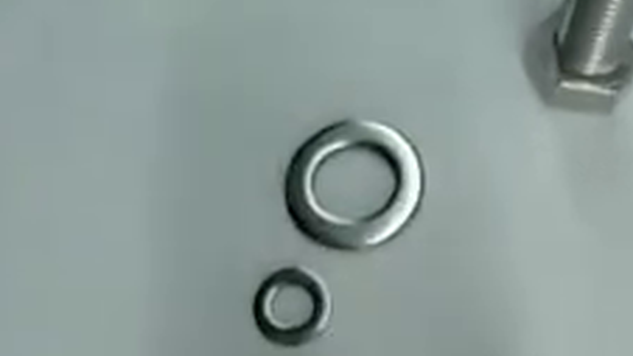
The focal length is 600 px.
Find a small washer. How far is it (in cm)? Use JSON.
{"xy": [292, 309], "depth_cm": 14.1}
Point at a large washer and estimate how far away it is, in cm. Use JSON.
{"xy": [351, 183], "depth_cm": 15.0}
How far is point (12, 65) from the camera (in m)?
0.17
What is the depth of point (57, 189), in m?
0.15
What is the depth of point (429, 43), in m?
0.16
